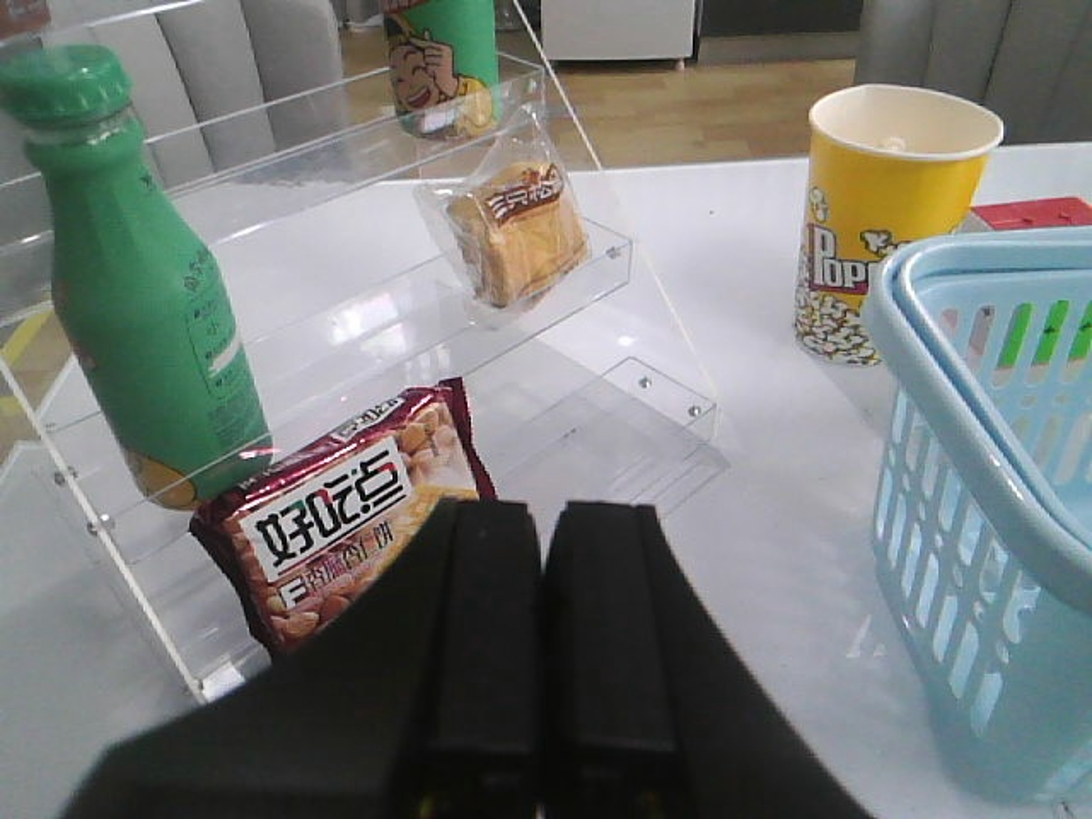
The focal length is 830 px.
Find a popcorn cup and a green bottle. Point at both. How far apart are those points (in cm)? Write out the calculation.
Popcorn cup: at (905, 197), depth ≈ 53.1 cm
Green bottle: at (142, 306), depth ≈ 33.3 cm
Difference across the image ≈ 39.4 cm
Depth difference = 53.1 - 33.3 = 19.8 cm
Total distance = √(difference across the image² + depth difference²) = √(39.4² + 19.8²) = 44.1 cm
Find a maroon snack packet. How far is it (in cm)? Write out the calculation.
Location: (309, 529)
Edges: (233, 585), (471, 442)
Apparent span = √((471 - 233)² + (585 - 442)²) = 278 px
Physical span ≈ 13.2 cm
Distance from the camera = focal length · physical span / apparent span = 830 · 13.2 / 278 = 39.4 cm
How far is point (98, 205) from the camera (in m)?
0.314
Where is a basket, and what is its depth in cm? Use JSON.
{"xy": [980, 319], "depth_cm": 42.8}
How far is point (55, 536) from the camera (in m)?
0.523
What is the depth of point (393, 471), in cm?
40.6
